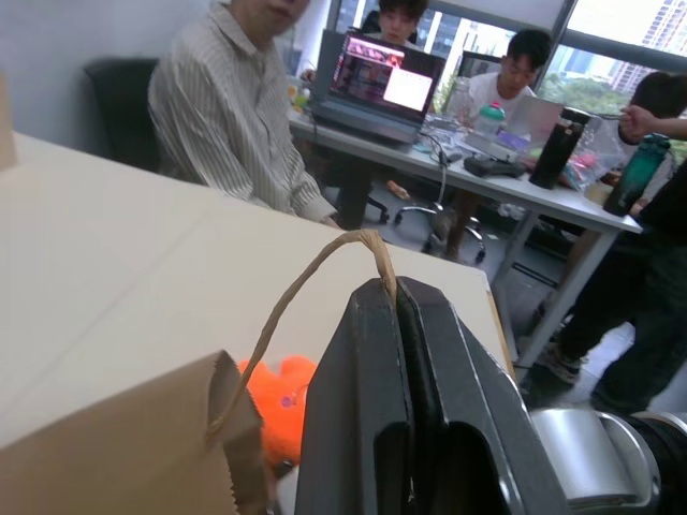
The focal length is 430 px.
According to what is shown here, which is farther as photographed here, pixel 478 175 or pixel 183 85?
pixel 478 175

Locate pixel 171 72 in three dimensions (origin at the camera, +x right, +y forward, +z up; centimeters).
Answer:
(-31.7, 78.7, 35.1)

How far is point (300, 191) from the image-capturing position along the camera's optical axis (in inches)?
42.10

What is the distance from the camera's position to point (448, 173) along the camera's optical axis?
43.66 inches

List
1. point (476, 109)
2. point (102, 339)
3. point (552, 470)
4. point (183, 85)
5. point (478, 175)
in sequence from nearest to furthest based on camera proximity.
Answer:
point (552, 470) → point (102, 339) → point (183, 85) → point (478, 175) → point (476, 109)

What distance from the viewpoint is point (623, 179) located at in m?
1.050

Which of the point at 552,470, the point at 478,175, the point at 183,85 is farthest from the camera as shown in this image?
the point at 478,175

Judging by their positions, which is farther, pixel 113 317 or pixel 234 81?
pixel 234 81

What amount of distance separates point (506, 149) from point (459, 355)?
1.335 m

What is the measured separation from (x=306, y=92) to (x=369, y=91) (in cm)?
19.0

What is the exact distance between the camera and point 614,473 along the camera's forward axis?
0.794 ft

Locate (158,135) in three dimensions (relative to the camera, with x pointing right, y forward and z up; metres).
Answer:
(-0.363, 0.839, 0.247)

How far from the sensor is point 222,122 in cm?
83.7

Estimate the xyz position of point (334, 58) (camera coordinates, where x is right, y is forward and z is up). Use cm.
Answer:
(-1.8, 126.1, 60.3)

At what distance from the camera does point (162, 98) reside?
31.67 inches

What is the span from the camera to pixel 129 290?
444mm

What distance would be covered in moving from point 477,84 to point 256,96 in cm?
98.1

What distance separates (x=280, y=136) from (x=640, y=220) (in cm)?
99.3

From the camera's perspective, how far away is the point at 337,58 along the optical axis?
125.8 centimetres

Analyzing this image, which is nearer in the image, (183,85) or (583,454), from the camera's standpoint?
(583,454)

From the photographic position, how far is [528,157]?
48.82 inches

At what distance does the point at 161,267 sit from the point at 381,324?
468mm
